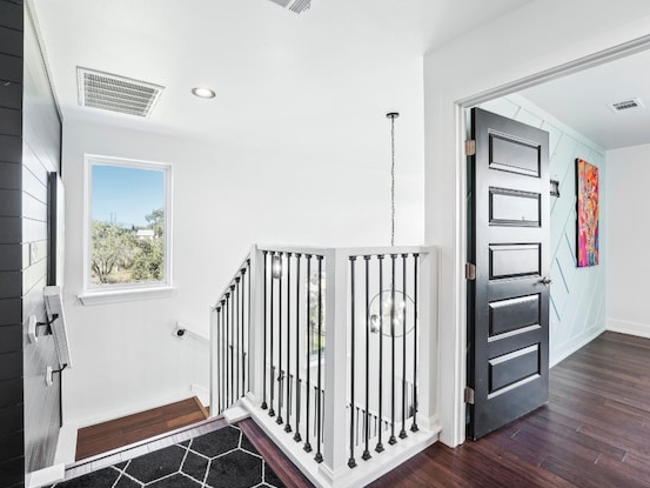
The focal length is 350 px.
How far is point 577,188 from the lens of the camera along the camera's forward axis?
397 centimetres

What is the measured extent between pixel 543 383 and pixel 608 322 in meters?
3.17

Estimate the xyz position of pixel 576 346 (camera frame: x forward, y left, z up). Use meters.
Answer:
(4.07, -2.90, -1.18)

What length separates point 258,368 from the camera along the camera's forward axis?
100 inches

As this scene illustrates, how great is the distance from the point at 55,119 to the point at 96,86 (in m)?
0.62

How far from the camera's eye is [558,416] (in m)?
2.55

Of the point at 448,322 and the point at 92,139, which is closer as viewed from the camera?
the point at 448,322

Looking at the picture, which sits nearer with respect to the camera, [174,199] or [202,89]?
[202,89]

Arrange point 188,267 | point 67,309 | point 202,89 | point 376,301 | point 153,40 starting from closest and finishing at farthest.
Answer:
point 153,40
point 202,89
point 67,309
point 188,267
point 376,301

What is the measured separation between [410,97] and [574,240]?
8.47 ft

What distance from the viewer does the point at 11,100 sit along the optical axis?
1.46 metres

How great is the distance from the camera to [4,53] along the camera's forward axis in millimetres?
1463

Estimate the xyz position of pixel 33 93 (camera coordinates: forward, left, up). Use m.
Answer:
(1.81, 1.52, 0.79)

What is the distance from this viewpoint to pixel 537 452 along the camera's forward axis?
6.95ft

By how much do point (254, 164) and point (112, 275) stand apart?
2.08 metres

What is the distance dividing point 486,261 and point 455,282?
285 mm

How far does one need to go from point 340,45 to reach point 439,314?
1772 millimetres

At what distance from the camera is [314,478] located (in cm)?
181

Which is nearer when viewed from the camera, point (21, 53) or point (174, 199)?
point (21, 53)

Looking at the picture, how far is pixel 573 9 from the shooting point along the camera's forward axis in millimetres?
1642

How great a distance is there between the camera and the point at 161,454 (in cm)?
205

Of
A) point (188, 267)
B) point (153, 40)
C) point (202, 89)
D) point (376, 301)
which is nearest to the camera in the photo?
point (153, 40)

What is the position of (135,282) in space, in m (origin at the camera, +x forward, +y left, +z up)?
(3.85, 2.09, -0.43)
